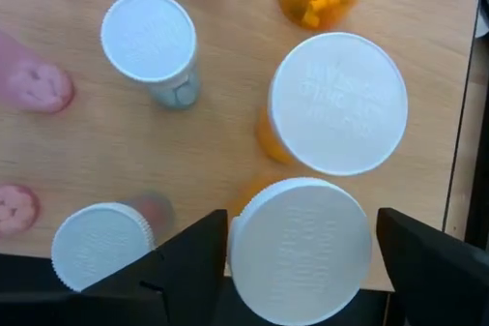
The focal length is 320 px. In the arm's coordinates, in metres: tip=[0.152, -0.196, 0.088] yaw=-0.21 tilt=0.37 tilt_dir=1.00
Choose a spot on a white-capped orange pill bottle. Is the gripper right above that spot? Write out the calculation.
White-capped orange pill bottle: at (302, 253)
Where the gripper would land: (311, 227)
Gap right in the image: about -0.006 m
Gap up in the image: about -0.005 m
Image right, in the arm's axes = (cos(yaw), sin(yaw)) = (cos(-0.21), sin(-0.21)) = (0.978, -0.208)
Image up, in the arm's axes = (-sin(yaw), cos(yaw)) = (0.208, 0.978)
Move = gap right * image right + gap up * image up = -0.006 * (0.978, -0.208) + (-0.005) * (0.208, 0.978) = (-0.007, -0.004) m
Goal = tip + move = (0.152, -0.196) + (-0.007, -0.004) = (0.145, -0.200) m
Distance to move = sqrt((-0.007)^2 + (-0.004)^2) = 0.008 m
Lined up (within 0.02 m)? 0.008 < 0.02, so yes
